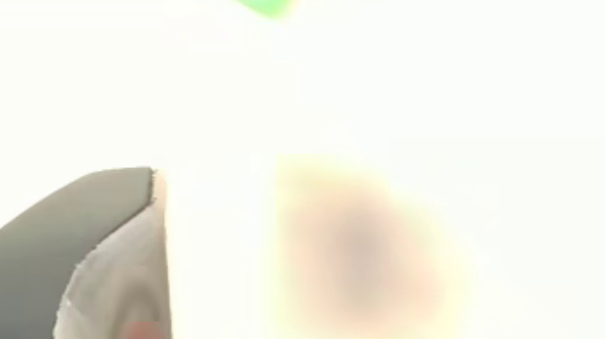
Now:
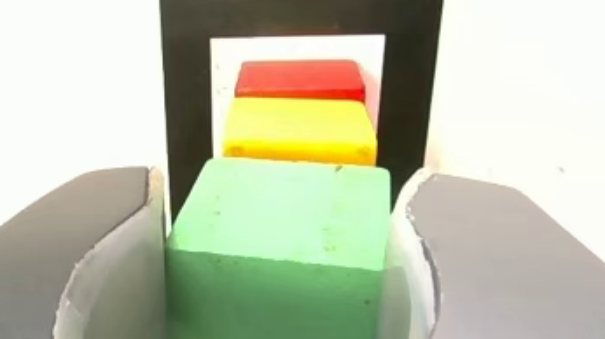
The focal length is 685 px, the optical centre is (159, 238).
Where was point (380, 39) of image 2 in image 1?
out of view
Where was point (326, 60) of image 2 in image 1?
out of view
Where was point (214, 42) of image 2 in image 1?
out of view
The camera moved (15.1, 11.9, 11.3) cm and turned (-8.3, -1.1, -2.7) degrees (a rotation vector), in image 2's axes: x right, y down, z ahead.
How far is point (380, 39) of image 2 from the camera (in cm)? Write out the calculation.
Same point in image 1: out of view, so can't triangulate
Depth ~ 23.9 cm
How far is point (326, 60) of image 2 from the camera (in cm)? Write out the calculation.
Same point in image 1: out of view, so can't triangulate
Depth ~ 24.3 cm
